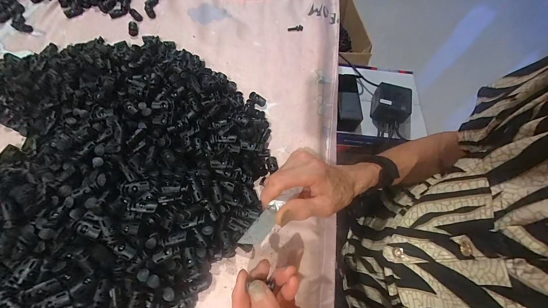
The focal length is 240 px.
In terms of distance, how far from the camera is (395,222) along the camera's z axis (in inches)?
12.28

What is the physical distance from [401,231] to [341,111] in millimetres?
291

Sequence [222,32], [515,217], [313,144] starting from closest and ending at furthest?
[515,217] < [313,144] < [222,32]

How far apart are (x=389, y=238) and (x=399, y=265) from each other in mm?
32

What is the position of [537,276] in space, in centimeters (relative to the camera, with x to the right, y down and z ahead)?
(19.5, 9.1, 17.4)

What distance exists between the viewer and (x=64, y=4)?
17.23 inches

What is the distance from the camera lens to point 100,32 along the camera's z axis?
0.426 meters

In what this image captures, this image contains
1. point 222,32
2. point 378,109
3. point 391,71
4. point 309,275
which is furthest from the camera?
point 391,71

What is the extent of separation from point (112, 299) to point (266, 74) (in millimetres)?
358

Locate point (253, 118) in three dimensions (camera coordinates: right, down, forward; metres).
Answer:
(-0.030, -0.051, 0.345)

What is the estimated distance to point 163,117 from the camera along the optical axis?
0.292m

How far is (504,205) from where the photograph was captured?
8.12 inches

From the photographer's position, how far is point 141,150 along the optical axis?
264 mm

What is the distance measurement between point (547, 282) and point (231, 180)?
0.911 feet

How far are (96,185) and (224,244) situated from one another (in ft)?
0.478

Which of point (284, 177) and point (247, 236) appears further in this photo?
point (284, 177)

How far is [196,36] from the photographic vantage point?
42.6 cm

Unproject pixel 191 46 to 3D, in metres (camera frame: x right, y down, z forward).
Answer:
(-0.146, -0.190, 0.417)

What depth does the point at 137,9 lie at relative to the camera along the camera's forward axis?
45.0 cm

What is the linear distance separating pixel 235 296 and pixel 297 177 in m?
0.126

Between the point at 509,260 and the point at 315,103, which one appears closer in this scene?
the point at 509,260

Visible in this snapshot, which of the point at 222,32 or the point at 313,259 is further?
the point at 222,32

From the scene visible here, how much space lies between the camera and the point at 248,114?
0.348m
